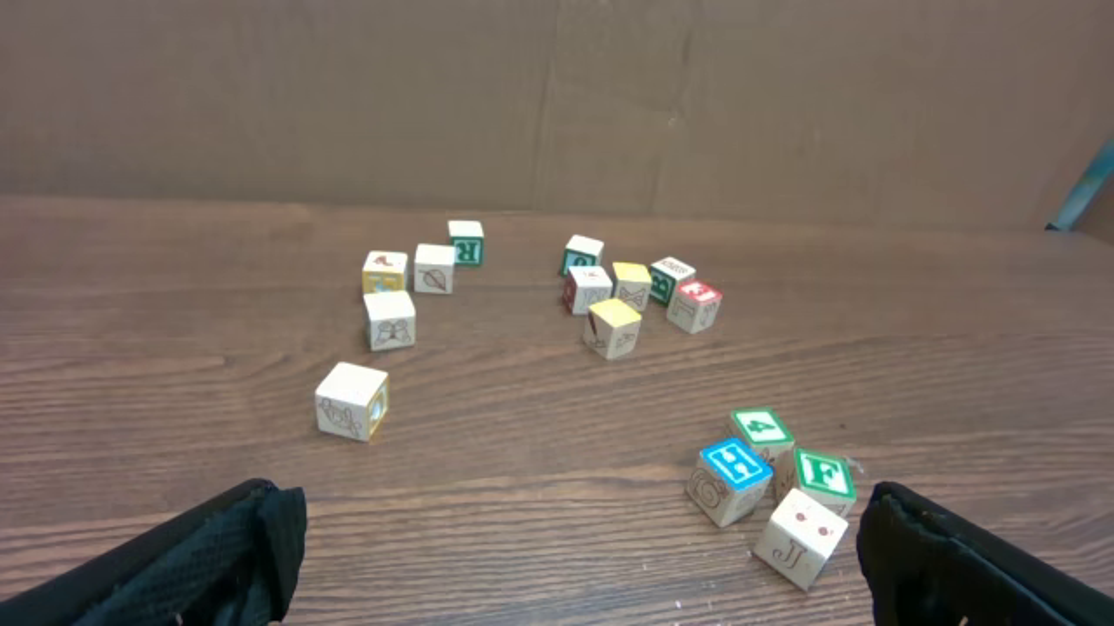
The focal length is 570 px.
Question: A curtain drawn across the picture starting from the right side would cover which first, the green-framed picture cube at pixel 465,232 or the blue-faced cube at pixel 728,479?
Answer: the blue-faced cube

Question: Suppose the blue-faced cube at pixel 728,479 gets flicked horizontally so it leaves the picture as soon as possible. Does it go left or right?
Answer: right

Question: If this photo were rotated 180 degrees, which would then sit nearer the top edge, the green-framed picture cube at pixel 465,232 or the blue-faced cube at pixel 728,479?
Answer: the blue-faced cube

